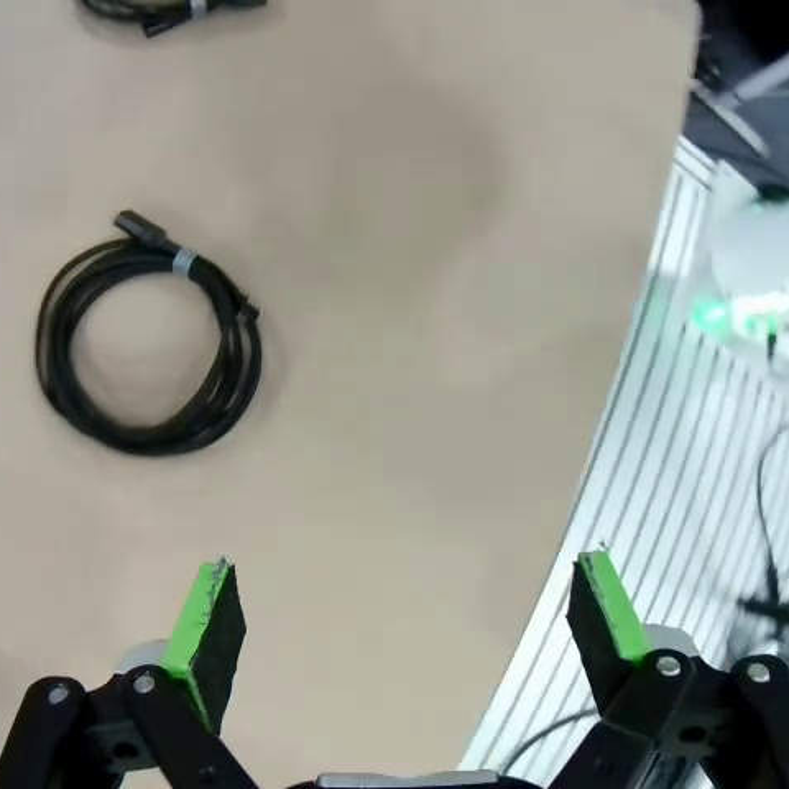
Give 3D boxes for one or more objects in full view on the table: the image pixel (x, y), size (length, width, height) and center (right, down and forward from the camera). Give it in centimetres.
coiled black cable: [232, 382]; [15.1, 12.5, 1.8]; [-15.3, -3.1, 33.6] cm

